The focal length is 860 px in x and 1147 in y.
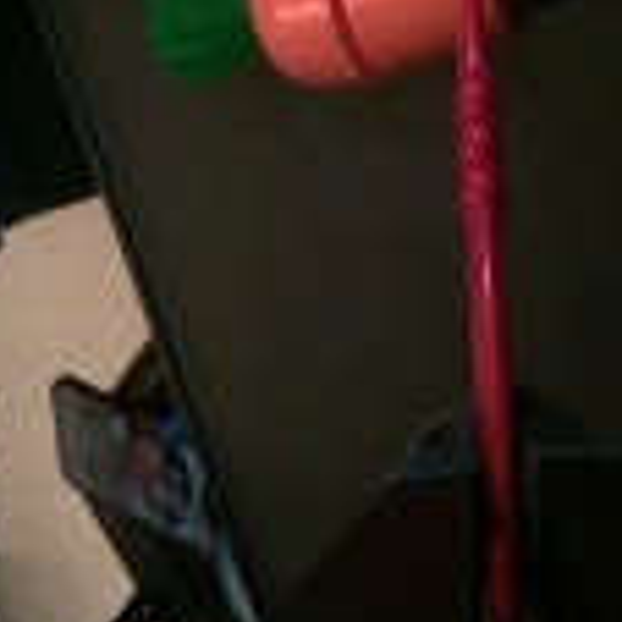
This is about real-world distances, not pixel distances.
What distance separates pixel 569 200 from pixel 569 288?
0.77 inches

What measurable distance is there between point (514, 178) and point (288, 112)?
0.08m

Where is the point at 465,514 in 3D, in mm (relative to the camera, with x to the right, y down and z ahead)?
(18, 18, 100)

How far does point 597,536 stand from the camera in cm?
9.1

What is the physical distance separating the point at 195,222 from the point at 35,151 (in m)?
0.28

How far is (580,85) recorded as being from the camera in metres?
0.22

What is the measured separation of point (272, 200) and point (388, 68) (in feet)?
0.28

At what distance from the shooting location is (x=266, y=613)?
36.4cm

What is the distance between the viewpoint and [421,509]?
0.10 meters

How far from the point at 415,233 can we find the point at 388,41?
0.06m

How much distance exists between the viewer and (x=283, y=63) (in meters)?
0.23

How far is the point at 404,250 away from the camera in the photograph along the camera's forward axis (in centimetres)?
26.8

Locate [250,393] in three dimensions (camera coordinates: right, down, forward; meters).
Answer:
(-0.021, 0.023, 0.329)

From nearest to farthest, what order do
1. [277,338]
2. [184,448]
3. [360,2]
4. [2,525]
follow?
1. [360,2]
2. [277,338]
3. [184,448]
4. [2,525]

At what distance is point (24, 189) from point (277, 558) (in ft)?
1.05

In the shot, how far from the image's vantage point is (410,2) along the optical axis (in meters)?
0.21

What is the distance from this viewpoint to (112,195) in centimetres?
34.2

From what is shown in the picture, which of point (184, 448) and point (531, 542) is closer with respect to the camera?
point (531, 542)

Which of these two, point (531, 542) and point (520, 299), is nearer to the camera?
point (531, 542)

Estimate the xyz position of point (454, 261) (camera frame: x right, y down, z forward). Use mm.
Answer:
(43, -11, 258)

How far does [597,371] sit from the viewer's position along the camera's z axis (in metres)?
0.24

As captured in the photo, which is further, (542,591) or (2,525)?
(2,525)

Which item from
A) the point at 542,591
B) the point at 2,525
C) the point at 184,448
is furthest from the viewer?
the point at 2,525
